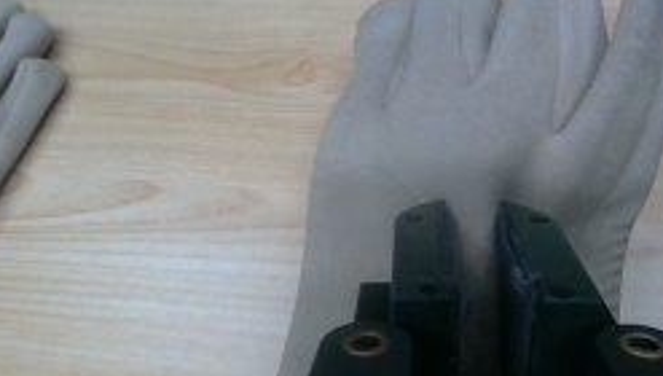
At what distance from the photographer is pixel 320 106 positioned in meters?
0.220

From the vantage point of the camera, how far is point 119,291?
18.9cm

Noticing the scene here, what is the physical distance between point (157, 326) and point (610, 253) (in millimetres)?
130

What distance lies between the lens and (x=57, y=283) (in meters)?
0.195

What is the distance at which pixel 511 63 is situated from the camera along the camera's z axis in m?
0.128

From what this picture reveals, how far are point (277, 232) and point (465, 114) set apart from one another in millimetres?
89

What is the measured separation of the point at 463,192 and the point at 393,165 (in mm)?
18

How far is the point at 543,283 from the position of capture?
74 mm

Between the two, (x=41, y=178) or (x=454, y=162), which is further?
(x=41, y=178)

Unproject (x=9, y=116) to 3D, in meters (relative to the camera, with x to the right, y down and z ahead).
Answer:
(-0.115, -0.025, 0.230)

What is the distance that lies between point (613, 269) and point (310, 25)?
0.543 feet

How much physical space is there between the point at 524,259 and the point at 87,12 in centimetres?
25.0

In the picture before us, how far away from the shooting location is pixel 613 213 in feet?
0.407

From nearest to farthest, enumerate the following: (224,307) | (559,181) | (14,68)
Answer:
1. (559,181)
2. (224,307)
3. (14,68)

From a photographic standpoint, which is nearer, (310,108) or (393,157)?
(393,157)

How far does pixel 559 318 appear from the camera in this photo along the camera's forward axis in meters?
0.071

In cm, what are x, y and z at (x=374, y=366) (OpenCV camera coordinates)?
(0.5, 2.0, 6.5)

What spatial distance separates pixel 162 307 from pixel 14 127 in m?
0.096

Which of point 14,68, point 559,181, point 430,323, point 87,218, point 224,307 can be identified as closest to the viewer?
point 430,323

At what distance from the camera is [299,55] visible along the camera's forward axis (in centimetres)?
23.8

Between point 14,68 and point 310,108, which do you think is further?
point 14,68

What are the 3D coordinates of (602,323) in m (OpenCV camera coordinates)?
(0.035, 0.017, 0.070)

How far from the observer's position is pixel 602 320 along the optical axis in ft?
0.229
